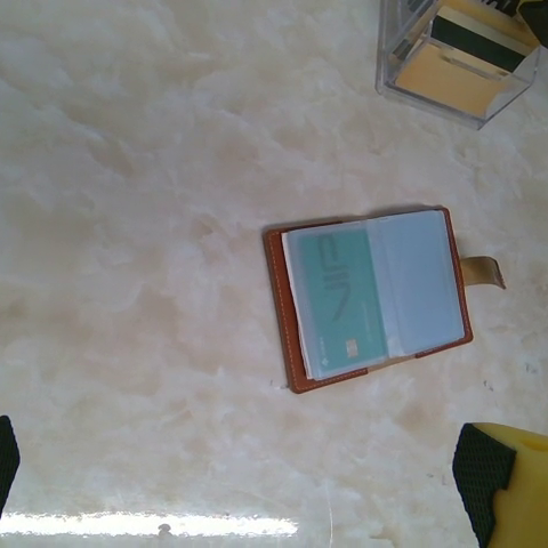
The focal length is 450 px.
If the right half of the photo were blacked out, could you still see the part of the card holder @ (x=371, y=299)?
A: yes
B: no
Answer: B
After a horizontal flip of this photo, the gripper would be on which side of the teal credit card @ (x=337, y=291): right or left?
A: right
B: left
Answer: A
